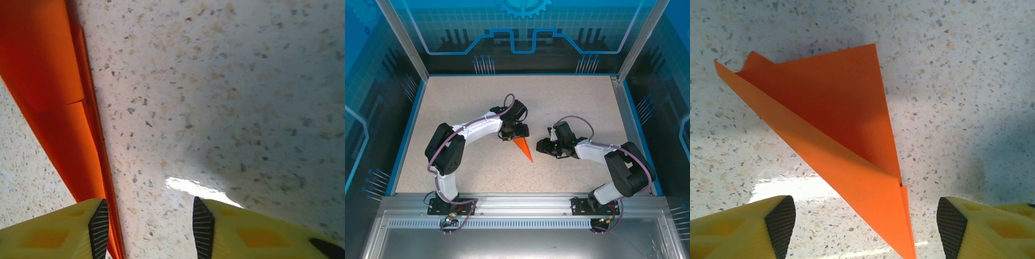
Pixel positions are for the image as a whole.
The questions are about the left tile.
The paper plane @ (x=38, y=64) sits 11.9 cm from the gripper's fingertips.
